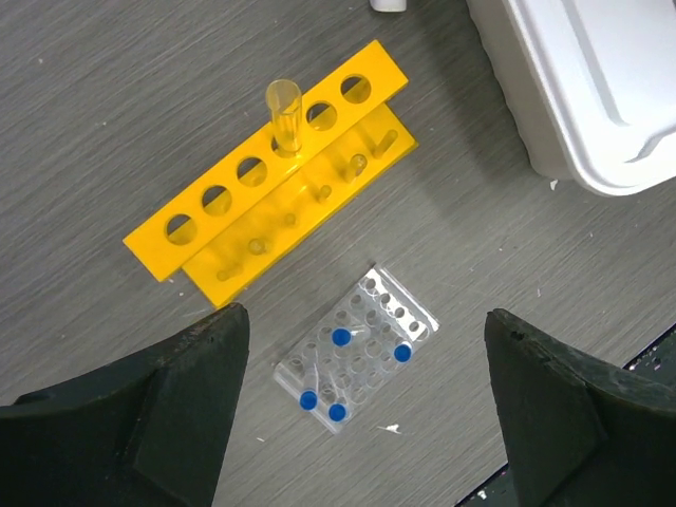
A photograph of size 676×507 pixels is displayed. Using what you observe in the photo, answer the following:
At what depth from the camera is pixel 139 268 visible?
16.22 inches

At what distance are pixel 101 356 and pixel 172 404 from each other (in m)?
0.37

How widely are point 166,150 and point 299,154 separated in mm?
150

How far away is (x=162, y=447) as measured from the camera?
0.295 feet

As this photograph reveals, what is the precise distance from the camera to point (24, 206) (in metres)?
0.41

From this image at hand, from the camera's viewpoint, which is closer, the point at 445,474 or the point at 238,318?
the point at 238,318

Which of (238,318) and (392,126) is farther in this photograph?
(392,126)

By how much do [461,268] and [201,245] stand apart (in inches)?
9.24

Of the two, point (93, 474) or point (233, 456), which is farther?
point (233, 456)

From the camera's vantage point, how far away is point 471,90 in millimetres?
423

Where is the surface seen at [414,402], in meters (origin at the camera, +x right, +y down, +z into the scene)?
(0.073, 0.141, 0.425)

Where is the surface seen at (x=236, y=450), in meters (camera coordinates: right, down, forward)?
(-0.091, 0.178, 0.418)

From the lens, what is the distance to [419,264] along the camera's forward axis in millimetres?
423

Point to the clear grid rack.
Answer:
(359, 342)

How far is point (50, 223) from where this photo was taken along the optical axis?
1.338 feet

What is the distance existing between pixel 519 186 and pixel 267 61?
0.26m

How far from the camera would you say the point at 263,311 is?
0.42 m

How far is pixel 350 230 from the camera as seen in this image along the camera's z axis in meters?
0.42
